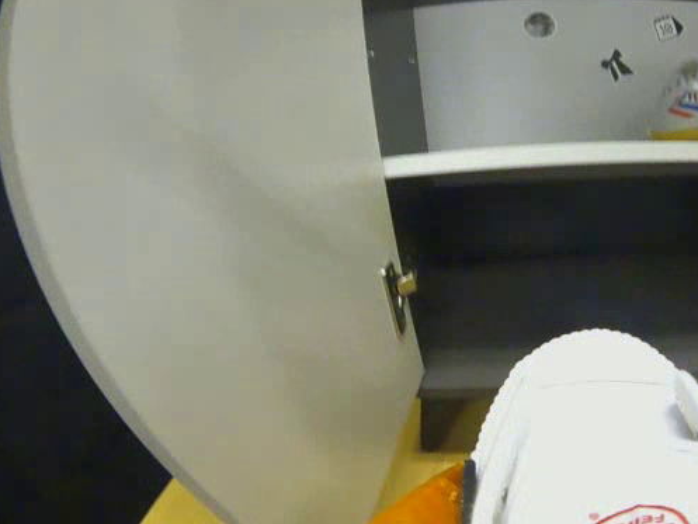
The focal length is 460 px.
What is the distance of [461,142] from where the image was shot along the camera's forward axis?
21.26 inches

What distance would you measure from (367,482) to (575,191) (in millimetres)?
433

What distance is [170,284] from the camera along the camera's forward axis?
13.8cm

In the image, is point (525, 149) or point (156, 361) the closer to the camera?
point (156, 361)

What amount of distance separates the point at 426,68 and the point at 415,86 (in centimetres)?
5.7

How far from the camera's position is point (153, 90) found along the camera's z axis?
126 millimetres

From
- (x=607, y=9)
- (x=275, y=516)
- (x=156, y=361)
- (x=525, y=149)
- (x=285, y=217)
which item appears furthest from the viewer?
(x=607, y=9)

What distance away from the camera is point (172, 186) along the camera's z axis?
139 mm

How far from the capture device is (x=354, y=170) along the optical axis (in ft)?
0.908

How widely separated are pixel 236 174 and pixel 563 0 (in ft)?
1.626

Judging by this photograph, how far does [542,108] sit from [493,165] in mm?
295

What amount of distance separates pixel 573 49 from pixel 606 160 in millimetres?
314

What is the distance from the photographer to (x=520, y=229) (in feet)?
1.710

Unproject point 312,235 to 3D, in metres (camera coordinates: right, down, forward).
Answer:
(-0.019, -0.015, 0.227)

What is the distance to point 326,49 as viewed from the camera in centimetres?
23.8

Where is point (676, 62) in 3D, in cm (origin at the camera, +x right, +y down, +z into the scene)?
(37.8, -29.8, 39.8)

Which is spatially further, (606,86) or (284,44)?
(606,86)

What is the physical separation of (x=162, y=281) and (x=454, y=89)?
489mm

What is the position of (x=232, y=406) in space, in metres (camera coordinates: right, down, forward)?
(-0.047, 0.058, 0.157)

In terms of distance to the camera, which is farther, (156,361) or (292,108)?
(292,108)

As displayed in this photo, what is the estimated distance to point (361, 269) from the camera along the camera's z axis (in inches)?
11.05

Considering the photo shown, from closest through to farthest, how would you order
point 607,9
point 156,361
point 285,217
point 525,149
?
point 156,361, point 285,217, point 525,149, point 607,9

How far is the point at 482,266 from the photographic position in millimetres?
533
